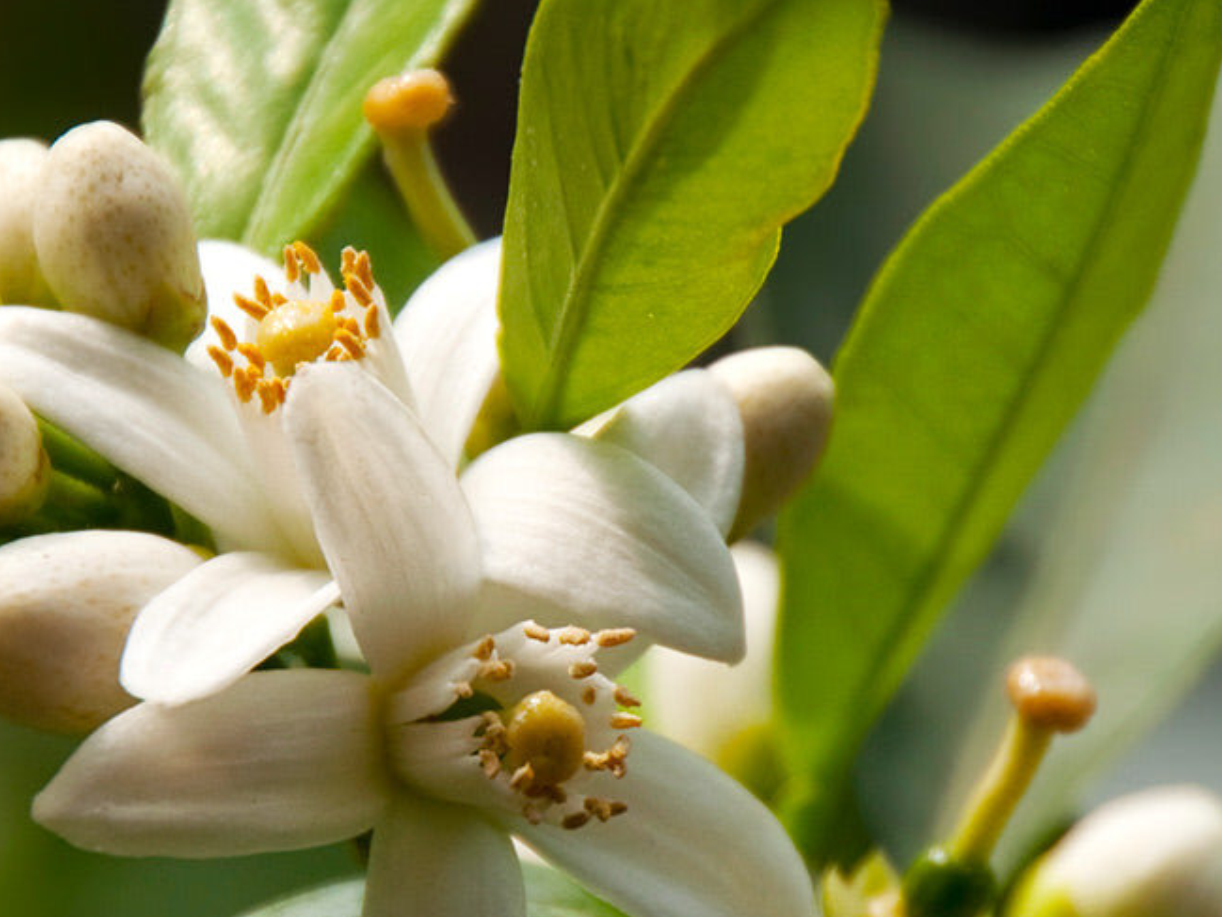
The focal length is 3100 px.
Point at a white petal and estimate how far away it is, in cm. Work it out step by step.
Pixel: (225, 771)
Opposite edges: (32, 812), (371, 740)
Size in pixels = √((371 - 32)² + (812 - 740)²) = 347 px
Real size ≈ 1.6 cm
Distance from the camera = focal length × real size / size in pixels = 3100 × 1.6 / 347 = 14.3 cm
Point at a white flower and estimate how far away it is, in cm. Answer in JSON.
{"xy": [437, 373], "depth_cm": 15.4}
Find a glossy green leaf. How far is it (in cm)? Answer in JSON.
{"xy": [981, 368], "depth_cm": 17.3}
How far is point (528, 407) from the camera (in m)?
0.15
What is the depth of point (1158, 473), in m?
0.22
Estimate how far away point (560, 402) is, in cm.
15.0
